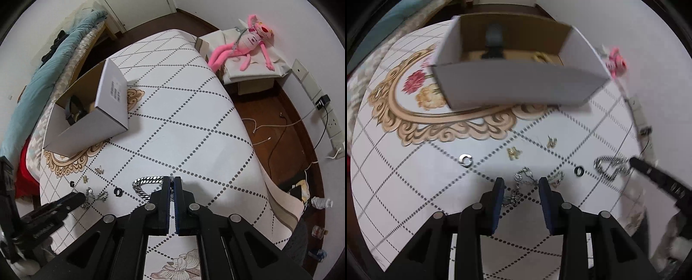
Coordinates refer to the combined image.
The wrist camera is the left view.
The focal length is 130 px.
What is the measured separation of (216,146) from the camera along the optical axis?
5.83 inches

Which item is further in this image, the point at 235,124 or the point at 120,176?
the point at 120,176

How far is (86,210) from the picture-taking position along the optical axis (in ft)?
0.58

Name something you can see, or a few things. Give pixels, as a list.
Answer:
- thick chain (145, 181)

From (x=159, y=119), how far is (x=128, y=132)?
0.172 feet

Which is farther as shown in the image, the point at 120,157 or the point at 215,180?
the point at 120,157

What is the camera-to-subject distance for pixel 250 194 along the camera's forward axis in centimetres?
12.0

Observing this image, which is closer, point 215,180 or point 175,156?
point 215,180

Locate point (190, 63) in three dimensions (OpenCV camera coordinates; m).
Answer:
(0.033, -0.146, 0.199)

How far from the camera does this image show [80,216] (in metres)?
0.18

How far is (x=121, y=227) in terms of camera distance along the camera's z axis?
6.0 cm

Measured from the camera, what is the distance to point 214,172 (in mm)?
141

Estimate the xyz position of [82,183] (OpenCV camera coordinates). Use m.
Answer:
(-0.162, 0.067, 0.195)

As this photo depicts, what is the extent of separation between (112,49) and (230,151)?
1885 mm

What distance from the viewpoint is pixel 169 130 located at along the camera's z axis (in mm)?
172

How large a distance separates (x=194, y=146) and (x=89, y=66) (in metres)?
1.91

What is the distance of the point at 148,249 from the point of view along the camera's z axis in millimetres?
133

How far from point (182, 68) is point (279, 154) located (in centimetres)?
57.8
